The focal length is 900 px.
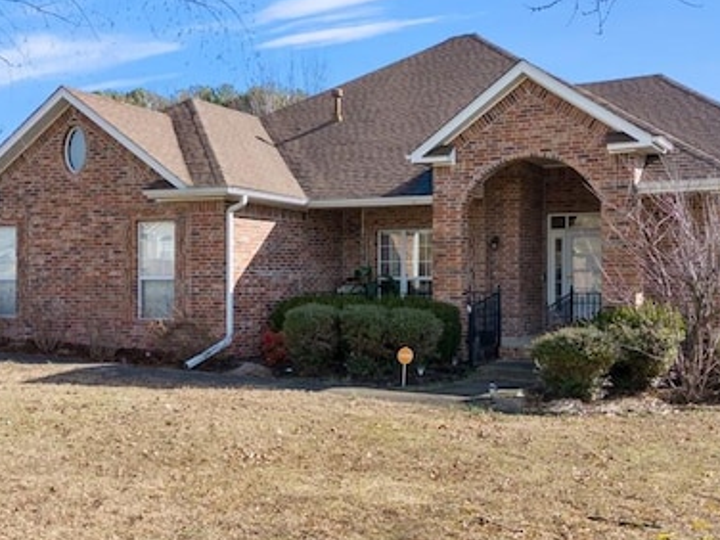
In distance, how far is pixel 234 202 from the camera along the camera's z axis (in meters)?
17.0

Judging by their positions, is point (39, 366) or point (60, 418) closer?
point (60, 418)

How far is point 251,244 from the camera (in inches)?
691

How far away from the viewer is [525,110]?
15.4 meters

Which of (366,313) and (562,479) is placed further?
(366,313)

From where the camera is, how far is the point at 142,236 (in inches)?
709

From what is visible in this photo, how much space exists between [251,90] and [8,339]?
86.3 feet

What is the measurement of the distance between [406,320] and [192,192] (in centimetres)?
480

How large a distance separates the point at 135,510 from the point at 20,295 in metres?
13.7

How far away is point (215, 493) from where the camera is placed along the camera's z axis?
728cm

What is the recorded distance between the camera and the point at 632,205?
14.5 meters

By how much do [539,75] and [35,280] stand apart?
36.2ft

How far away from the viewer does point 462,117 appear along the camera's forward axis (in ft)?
51.4

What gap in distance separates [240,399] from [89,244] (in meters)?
7.43

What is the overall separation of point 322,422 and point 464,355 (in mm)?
5995

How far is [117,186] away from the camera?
18.0 m

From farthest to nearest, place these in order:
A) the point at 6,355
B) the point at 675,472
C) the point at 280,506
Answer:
the point at 6,355, the point at 675,472, the point at 280,506

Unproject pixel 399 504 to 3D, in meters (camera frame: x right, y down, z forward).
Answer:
(0.31, 1.82, 7.00)

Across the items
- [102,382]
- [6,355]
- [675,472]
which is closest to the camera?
[675,472]

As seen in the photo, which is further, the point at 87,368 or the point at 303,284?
the point at 303,284

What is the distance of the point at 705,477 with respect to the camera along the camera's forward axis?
8.01 metres

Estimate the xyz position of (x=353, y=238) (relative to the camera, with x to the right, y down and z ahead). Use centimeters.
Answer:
(-14, -69, 1979)

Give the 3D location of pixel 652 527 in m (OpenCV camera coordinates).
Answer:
(2.10, 1.85, 6.41)
